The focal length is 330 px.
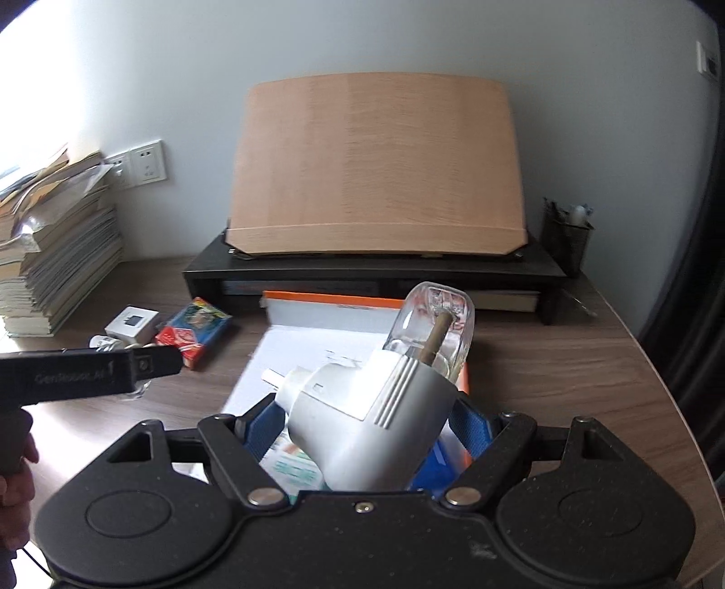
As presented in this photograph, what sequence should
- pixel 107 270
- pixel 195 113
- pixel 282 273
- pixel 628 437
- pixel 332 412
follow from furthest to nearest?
pixel 107 270 → pixel 195 113 → pixel 282 273 → pixel 628 437 → pixel 332 412

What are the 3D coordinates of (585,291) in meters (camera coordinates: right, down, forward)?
(0.363, -0.042, 0.469)

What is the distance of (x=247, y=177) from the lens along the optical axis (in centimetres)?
41.6

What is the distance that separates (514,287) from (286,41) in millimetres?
508

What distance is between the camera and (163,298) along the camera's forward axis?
0.492 m

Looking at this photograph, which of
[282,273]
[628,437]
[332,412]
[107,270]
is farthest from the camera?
[107,270]

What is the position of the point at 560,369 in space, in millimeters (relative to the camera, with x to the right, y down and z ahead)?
(225, 61, 339)

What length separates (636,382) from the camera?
0.308m

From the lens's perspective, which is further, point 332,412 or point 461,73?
point 461,73

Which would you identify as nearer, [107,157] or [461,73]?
[461,73]

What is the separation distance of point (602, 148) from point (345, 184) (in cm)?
47.5

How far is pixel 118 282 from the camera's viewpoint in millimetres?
556

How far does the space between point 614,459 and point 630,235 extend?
0.704 meters

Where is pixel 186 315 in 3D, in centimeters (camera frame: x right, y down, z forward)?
(-22.6, -0.2, 39.1)

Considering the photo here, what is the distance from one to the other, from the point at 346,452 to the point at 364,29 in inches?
21.98

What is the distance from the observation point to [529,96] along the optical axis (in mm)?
414

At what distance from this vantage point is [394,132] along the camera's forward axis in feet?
1.305

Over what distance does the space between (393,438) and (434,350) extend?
0.033 m

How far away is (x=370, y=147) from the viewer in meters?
0.402

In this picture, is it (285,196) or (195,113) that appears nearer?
(285,196)

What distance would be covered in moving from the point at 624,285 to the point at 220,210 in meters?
0.865

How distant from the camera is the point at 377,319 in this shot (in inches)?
15.33

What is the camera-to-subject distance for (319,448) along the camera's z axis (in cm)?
10.4
